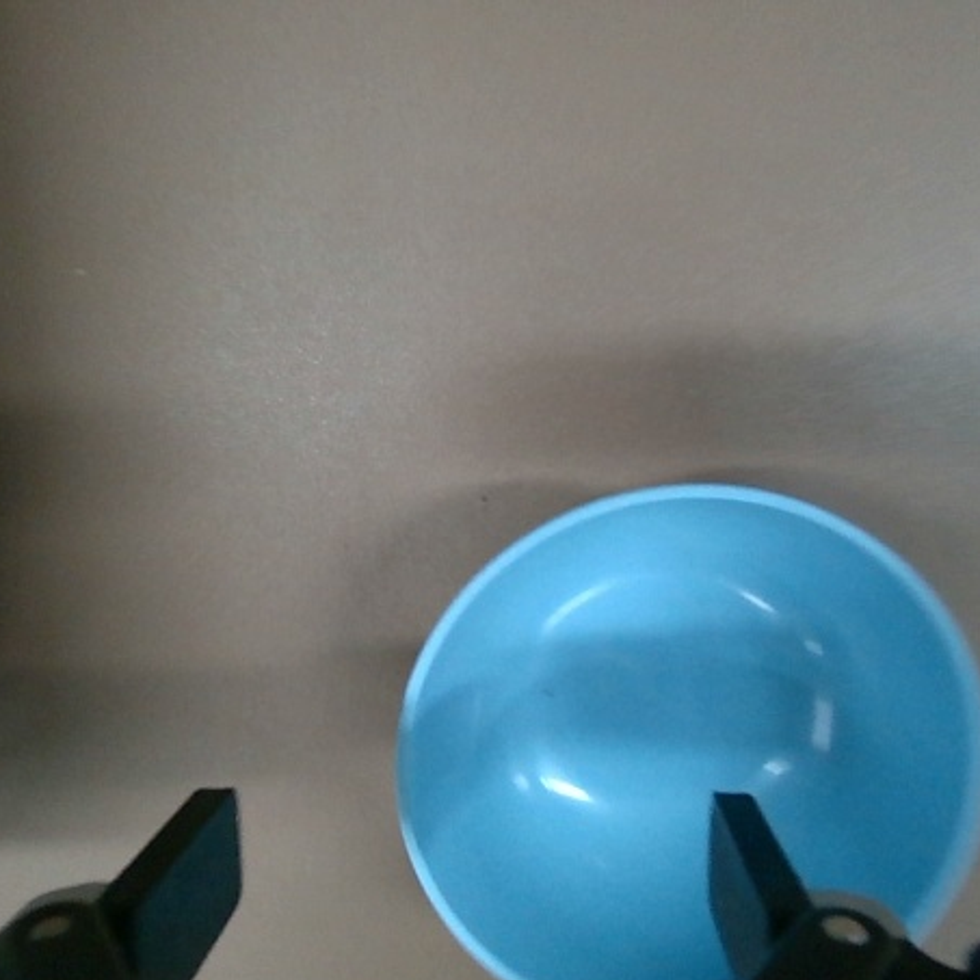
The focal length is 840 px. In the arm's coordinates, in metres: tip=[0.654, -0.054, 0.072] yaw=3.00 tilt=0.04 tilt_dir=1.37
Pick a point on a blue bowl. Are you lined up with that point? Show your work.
Blue bowl: pixel (676, 643)
Going straight down, the gripper lands at: (487, 741)
Gap right in the image ≈ 0.051 m
Gap up in the image ≈ 0.022 m
Image right, in the arm's axes = (cos(yaw), sin(yaw)) = (cos(3.00), sin(3.00)) = (-0.990, 0.141)
Image up, in the arm's axes = (-sin(yaw), cos(yaw)) = (-0.141, -0.990)
Move = gap right × image right + gap up × image up = 0.051 × (-0.990, 0.141) + 0.022 × (-0.141, -0.990) = (-0.054, -0.015) m
Target = tip + move = (0.654, -0.054) + (-0.054, -0.015) = (0.600, -0.069) m
Length of the move = √((-0.054)² + (-0.015)²) = 0.056 m
Lined up (within 0.02 m)? 0.056 ≥ 0.02, so no
